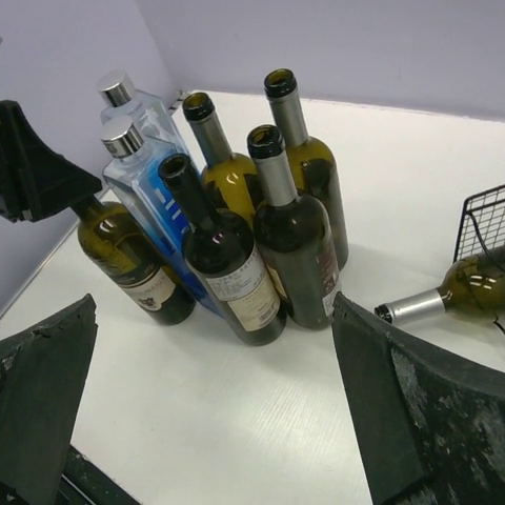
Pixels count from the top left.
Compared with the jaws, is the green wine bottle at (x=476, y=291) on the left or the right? Right
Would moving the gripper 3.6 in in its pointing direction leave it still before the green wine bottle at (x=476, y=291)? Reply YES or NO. YES
